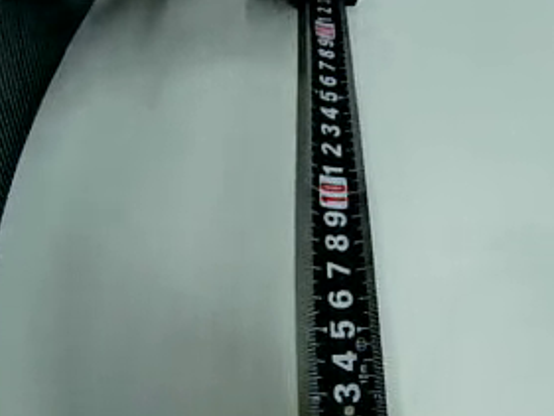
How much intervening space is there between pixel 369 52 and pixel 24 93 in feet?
0.67

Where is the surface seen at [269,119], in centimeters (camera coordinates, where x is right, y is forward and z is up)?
(-0.4, 18.3, 3.9)

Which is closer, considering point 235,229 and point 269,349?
point 269,349

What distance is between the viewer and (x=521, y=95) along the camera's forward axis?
0.17m

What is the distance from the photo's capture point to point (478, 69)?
0.607 feet

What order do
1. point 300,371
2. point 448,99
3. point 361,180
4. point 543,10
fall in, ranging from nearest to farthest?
point 300,371 < point 361,180 < point 448,99 < point 543,10

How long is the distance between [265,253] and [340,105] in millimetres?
69

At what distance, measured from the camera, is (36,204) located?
0.598 feet

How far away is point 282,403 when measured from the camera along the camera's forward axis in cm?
12.7

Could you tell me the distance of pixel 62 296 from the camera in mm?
157

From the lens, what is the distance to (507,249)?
14.0 centimetres

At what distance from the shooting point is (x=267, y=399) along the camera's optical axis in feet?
0.42

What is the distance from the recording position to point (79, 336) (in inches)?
5.82

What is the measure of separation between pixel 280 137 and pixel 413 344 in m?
0.10

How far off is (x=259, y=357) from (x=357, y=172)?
0.07 metres

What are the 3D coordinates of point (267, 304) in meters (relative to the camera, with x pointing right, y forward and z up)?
(-0.004, 0.144, -0.034)

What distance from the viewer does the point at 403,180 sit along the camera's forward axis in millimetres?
160

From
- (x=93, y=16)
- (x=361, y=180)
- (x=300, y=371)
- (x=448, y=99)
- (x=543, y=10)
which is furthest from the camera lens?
(x=93, y=16)

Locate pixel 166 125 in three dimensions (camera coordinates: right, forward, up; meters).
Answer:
(-0.053, 0.191, 0.039)

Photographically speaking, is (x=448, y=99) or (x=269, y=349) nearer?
(x=269, y=349)

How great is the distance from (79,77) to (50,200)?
0.275 ft

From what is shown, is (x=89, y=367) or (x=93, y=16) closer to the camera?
(x=89, y=367)

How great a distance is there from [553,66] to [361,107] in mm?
116
